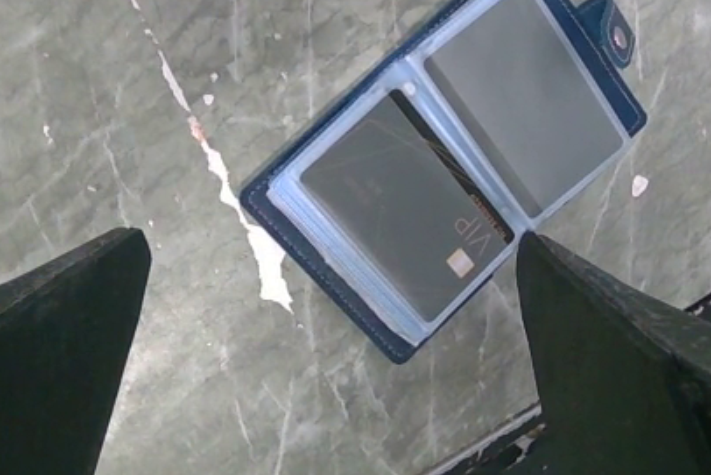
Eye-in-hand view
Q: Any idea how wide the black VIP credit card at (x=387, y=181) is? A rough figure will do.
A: 2in.
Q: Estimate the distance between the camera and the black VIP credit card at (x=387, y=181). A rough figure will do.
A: 11in.
